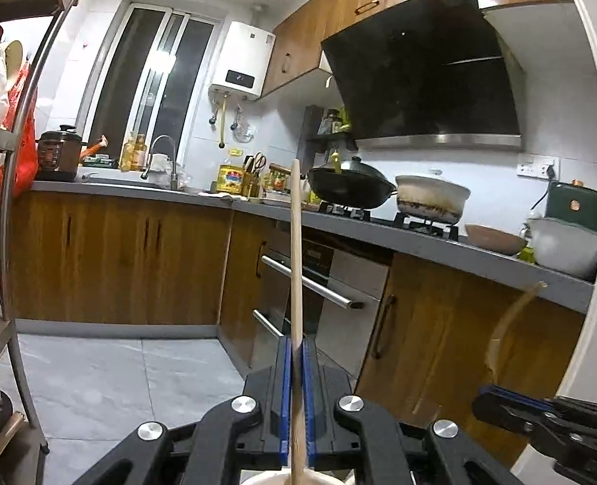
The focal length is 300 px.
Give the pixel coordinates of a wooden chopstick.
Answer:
(295, 246)

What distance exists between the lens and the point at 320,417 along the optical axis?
0.075 meters

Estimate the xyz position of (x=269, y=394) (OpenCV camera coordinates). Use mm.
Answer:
(-9, 47, 84)

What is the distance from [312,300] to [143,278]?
93.6 centimetres

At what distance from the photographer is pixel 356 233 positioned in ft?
2.284

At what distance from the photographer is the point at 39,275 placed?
1033 millimetres

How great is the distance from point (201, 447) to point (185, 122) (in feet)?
7.220

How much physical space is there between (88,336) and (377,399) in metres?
1.414

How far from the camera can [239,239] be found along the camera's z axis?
4.656 feet

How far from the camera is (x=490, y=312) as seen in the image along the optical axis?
0.420 m

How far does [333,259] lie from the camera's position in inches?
31.59

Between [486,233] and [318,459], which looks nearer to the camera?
[318,459]

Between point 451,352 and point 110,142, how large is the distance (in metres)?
2.155

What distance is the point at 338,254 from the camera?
0.788 m

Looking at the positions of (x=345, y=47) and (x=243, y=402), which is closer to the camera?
(x=243, y=402)

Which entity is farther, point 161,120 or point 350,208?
point 161,120

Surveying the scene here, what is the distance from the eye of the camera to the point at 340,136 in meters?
1.606

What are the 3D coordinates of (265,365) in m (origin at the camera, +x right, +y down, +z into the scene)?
(-0.125, 0.468, 1.074)
